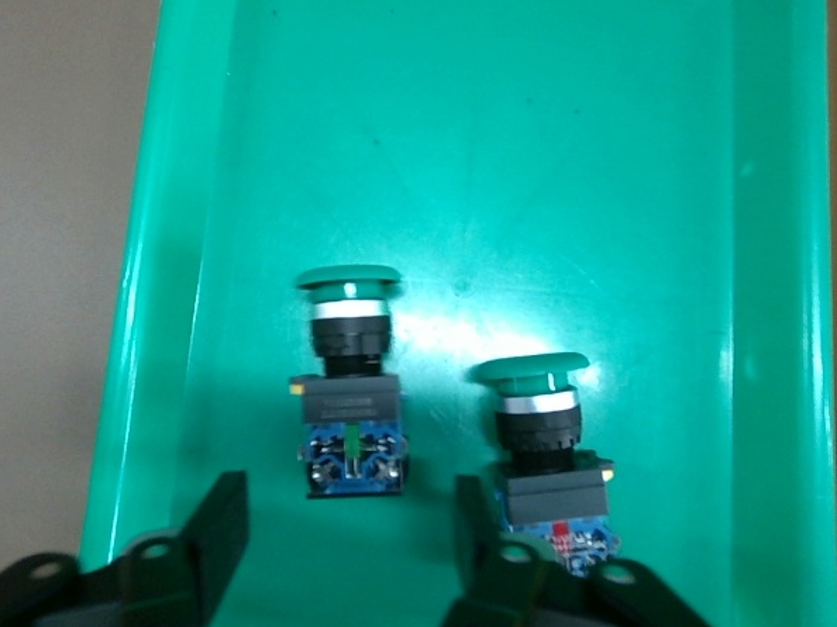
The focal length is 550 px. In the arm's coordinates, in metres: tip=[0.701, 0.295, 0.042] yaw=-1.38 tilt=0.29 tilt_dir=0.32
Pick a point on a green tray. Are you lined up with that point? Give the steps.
Green tray: at (578, 150)
Spot straight below the gripper: (358, 492)
Gap right in the image ≈ 0.089 m
Gap up in the image ≈ 0.130 m
Image right, in the arm's axes = (cos(yaw), sin(yaw)) = (cos(-1.38), sin(-1.38)) = (0.190, -0.982)
Image up, in the arm's axes = (-sin(yaw), cos(yaw)) = (0.982, 0.190)
Move = gap right * image right + gap up * image up = 0.089 * (0.190, -0.982) + 0.130 * (0.982, 0.190) = (0.145, -0.063) m
Goal = tip + move = (0.701, 0.295) + (0.145, -0.063) = (0.846, 0.232) m
Distance to move = sqrt(0.145^2 + (-0.063)^2) = 0.158 m
Lined up (within 0.02 m)? 0.158 >= 0.02, so no
